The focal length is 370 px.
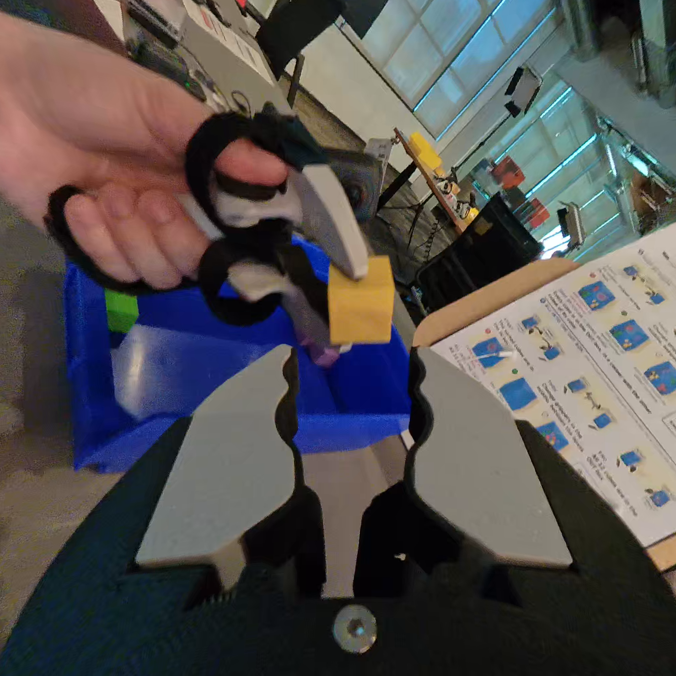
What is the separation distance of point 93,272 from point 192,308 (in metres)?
0.194

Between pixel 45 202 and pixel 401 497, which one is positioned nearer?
pixel 45 202

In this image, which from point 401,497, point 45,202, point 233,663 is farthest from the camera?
point 401,497

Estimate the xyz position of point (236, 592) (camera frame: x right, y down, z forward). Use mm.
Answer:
(-16, 41, 56)

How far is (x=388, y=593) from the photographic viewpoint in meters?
0.294

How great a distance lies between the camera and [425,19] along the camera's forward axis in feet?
16.177

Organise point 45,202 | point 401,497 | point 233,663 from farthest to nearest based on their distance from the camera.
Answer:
1. point 401,497
2. point 45,202
3. point 233,663

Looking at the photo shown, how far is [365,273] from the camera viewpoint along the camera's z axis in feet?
0.477

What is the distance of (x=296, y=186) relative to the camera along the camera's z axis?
169 millimetres

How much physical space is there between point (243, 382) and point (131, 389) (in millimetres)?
223

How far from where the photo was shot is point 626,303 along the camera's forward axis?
16.52 inches

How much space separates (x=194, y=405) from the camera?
312 millimetres

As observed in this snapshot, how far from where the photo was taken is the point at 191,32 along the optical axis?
3.342 feet

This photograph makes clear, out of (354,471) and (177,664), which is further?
(354,471)

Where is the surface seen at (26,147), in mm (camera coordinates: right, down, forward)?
(-132, -79, 173)

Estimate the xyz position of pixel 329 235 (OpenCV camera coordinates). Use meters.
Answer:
(-0.003, -0.039, 0.152)

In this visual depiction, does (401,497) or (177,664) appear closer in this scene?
(177,664)

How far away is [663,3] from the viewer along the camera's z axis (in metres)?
3.314

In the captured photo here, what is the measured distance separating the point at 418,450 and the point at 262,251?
0.468 feet

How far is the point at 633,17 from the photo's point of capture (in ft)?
13.738

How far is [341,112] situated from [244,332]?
227.56 inches

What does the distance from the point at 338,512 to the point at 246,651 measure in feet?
1.065
